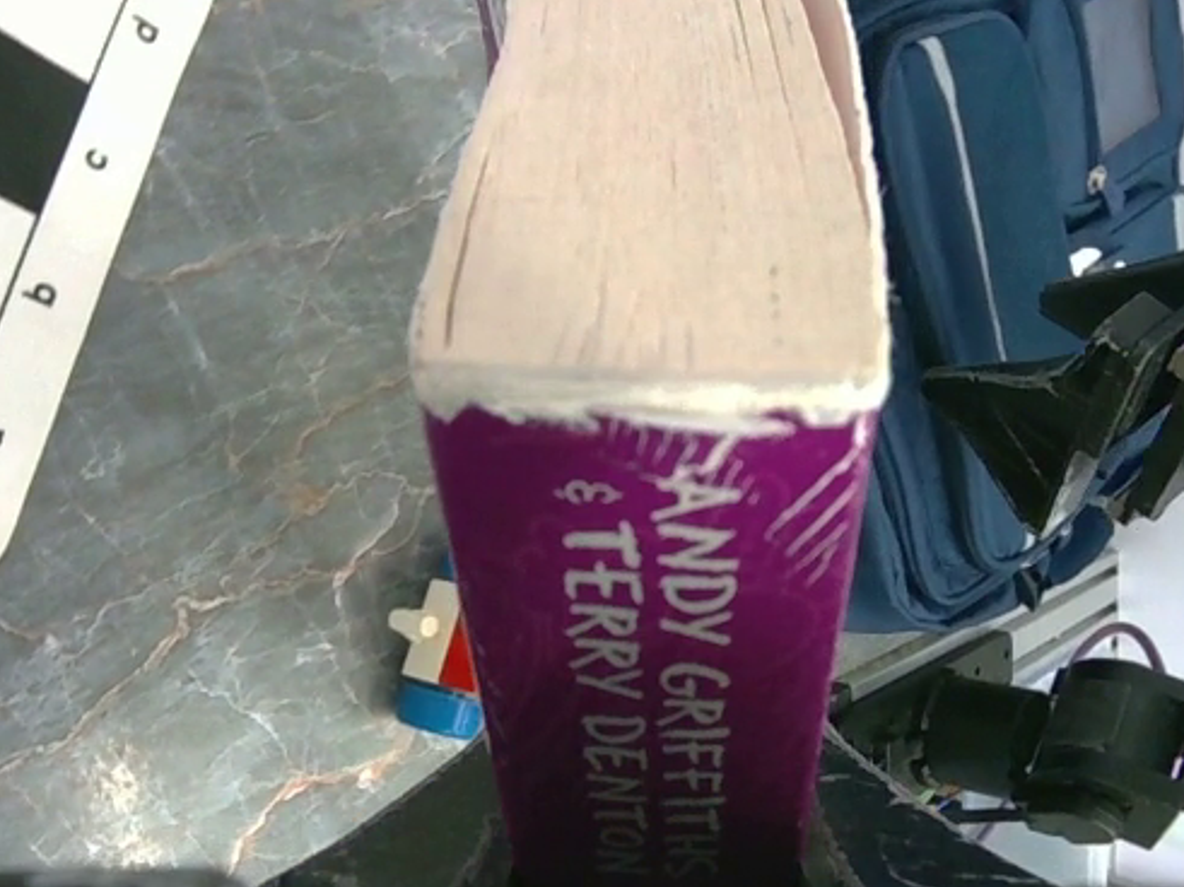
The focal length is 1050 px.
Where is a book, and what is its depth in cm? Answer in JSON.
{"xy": [649, 316], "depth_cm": 5.6}
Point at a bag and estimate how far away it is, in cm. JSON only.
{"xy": [1018, 59], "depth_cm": 46.4}
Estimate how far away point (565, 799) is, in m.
0.076
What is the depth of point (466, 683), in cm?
33.4
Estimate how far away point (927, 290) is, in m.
0.427
